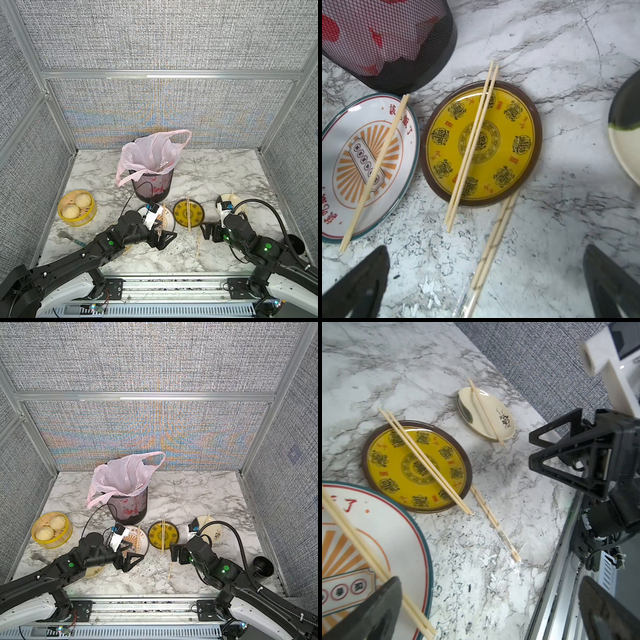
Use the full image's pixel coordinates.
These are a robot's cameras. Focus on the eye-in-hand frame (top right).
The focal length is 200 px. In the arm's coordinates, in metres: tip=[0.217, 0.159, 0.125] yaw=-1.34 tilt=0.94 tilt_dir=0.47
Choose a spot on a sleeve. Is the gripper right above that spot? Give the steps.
Sleeve: pixel (464, 300)
Spot straight below the gripper: (522, 253)
Offset right in the image ≈ -0.060 m
Offset up in the image ≈ -0.039 m
Image right, in the arm's axes = (cos(yaw), sin(yaw)) = (cos(-1.34), sin(-1.34)) = (0.229, -0.973)
Image up, in the arm's axes = (-sin(yaw), cos(yaw)) = (0.973, 0.229)
Move = offset right * image right + offset up * image up = -0.060 * (0.229, -0.973) + (-0.039) * (0.973, 0.229) = (-0.052, 0.049) m
New position = tip + move = (0.217, 0.159) + (-0.052, 0.049) = (0.165, 0.208) m
Distance to move = sqrt((-0.052)^2 + 0.049^2) = 0.071 m
Lined up (within 0.02 m)? 0.071 >= 0.02, so no
